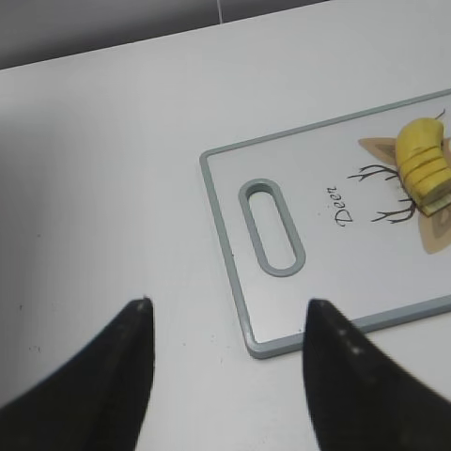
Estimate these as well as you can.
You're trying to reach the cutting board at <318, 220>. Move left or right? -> right
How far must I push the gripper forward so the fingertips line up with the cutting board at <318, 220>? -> around 0.274 meters
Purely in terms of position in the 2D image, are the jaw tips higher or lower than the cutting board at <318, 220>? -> lower
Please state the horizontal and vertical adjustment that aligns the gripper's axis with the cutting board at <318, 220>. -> right by 0.081 meters / down by 0.075 meters
